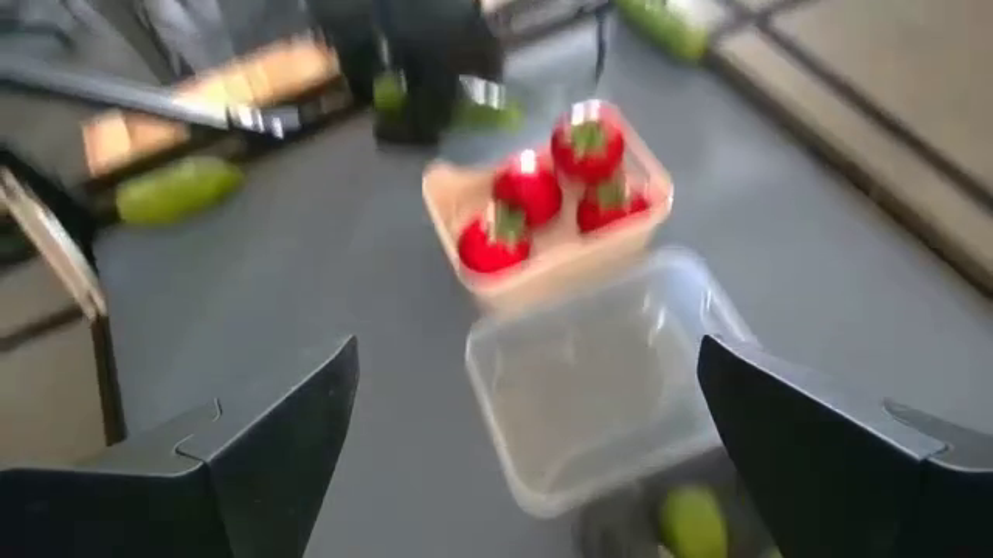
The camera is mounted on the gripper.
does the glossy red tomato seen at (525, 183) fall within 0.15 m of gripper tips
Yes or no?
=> No.
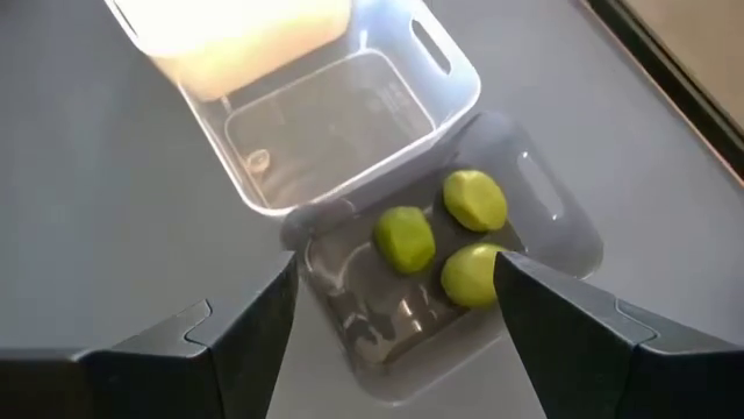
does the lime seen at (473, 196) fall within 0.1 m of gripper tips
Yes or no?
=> No.
